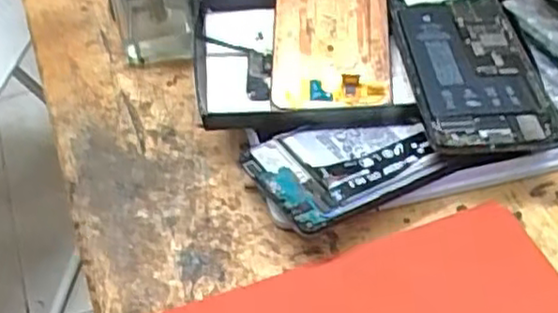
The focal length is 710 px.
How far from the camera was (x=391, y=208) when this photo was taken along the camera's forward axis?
37.3 centimetres

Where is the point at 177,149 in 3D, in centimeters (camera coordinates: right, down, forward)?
(-5.9, -0.4, 41.8)

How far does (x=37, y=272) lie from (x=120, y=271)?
3.056 feet

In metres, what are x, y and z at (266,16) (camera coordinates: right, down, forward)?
(-0.008, -0.090, 0.455)

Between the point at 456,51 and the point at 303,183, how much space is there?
4.68 inches

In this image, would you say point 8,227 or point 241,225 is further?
point 8,227

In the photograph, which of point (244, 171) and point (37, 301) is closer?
point (244, 171)

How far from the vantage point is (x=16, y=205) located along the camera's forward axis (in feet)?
4.312

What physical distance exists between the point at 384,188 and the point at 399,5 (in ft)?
0.443

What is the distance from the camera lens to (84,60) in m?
0.474

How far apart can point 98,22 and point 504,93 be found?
0.934 ft

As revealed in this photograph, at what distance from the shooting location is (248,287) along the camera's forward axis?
34.9 cm

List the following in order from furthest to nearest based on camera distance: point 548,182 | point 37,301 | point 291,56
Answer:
1. point 37,301
2. point 291,56
3. point 548,182

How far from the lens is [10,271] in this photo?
1.233 metres

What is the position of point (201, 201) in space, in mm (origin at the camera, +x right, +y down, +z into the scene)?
(-42, 25, 390)

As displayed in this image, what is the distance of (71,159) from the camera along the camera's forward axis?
0.408 meters

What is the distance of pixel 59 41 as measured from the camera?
19.23 inches

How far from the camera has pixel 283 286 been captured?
0.347m

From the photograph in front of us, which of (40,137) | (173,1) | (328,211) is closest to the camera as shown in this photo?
(328,211)

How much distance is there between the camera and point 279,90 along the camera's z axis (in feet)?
1.358

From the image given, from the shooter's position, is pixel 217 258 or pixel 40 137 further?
pixel 40 137

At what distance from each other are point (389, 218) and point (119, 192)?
14.9 centimetres

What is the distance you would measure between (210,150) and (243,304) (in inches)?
4.23
